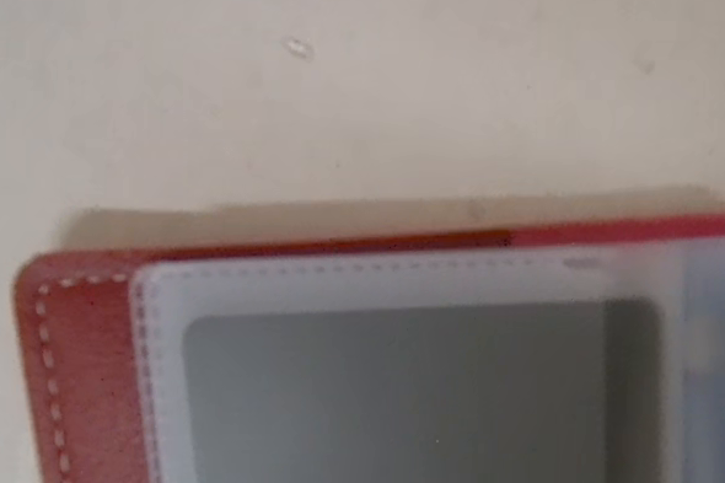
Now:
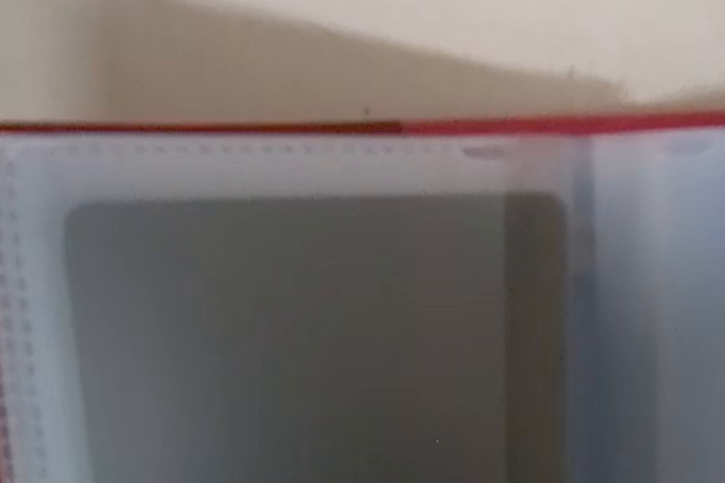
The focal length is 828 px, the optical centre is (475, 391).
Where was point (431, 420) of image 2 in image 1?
moved
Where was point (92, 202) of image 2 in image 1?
moved
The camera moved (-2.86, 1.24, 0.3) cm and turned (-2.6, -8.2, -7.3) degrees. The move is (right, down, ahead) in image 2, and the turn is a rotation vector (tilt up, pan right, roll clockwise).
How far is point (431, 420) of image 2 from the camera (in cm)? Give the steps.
Same point in image 1: it moved, so can't triangulate
Estimated depth ≈ 8.9 cm
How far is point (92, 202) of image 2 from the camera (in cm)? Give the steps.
Same point in image 1: it moved, so can't triangulate
Estimated depth ≈ 8.2 cm
